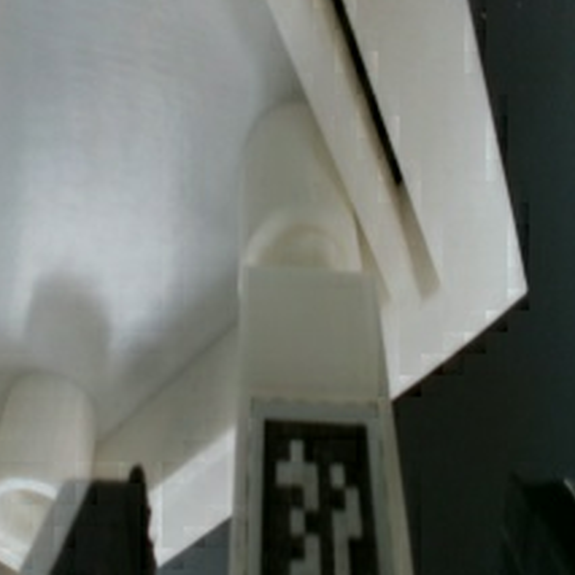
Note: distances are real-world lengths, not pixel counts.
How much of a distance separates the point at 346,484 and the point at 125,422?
129mm

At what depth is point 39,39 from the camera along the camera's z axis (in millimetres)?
110

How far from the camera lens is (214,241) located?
142 mm

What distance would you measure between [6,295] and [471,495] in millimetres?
229

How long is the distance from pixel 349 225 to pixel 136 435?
0.356 feet

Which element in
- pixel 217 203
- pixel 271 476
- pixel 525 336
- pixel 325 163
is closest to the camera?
pixel 271 476

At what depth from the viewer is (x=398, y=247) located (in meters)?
0.114

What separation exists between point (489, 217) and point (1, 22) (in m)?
0.127

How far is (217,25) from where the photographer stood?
11.1cm

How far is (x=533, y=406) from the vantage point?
20.5 cm

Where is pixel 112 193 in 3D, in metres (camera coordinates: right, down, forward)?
(-0.053, -0.016, 0.131)

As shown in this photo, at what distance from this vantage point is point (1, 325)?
15.2cm

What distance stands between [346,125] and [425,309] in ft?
0.151

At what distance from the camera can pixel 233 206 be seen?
13.6cm

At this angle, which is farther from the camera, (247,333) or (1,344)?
(1,344)

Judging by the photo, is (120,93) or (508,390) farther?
(508,390)

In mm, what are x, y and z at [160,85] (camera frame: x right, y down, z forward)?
(-35, -31, 117)

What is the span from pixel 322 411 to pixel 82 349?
112 mm

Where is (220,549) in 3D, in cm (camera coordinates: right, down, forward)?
(-3.8, 8.3, 24.1)

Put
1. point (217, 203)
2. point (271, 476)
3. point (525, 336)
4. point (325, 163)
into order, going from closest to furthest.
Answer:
1. point (271, 476)
2. point (325, 163)
3. point (217, 203)
4. point (525, 336)

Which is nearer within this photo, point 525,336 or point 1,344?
point 1,344

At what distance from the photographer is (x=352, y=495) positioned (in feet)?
0.258

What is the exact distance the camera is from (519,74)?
0.127 meters
